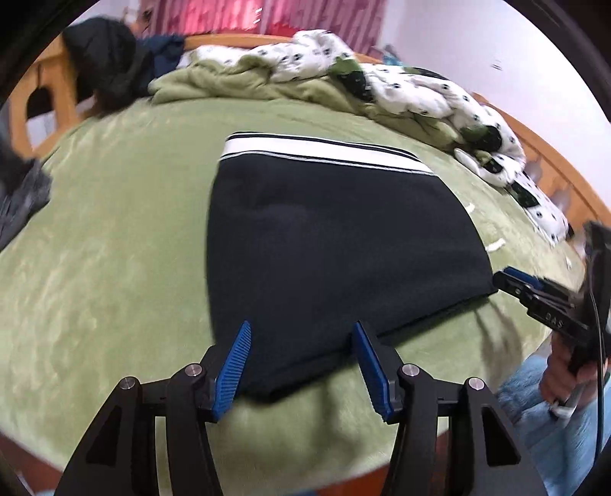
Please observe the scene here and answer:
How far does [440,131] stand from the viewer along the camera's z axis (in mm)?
646

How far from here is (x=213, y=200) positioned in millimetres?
216

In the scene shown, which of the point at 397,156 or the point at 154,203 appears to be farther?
the point at 397,156

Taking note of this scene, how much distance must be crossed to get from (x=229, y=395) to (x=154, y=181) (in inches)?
12.23

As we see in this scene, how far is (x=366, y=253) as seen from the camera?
19.5cm

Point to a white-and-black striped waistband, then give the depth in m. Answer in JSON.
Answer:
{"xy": [325, 151], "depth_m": 0.276}

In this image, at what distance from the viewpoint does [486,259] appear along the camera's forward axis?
9.25 inches

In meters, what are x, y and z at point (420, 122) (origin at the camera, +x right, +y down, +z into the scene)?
(0.436, -0.527, 0.668)

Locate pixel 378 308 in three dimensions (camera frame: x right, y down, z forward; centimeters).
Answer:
(5.7, 3.3, 16.8)

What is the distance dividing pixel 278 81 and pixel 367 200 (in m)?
0.674

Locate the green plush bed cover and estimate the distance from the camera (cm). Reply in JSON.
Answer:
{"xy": [115, 248], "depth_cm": 18.6}

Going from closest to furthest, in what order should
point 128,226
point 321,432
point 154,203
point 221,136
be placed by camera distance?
point 321,432
point 128,226
point 154,203
point 221,136

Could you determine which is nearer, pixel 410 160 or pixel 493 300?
pixel 493 300

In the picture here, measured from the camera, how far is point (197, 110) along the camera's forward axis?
500 mm

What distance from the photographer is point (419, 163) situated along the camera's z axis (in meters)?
0.310

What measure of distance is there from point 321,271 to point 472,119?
89.7 centimetres

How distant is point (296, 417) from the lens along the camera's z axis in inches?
5.35

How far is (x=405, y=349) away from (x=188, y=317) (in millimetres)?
182

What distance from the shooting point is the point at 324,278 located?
174 millimetres
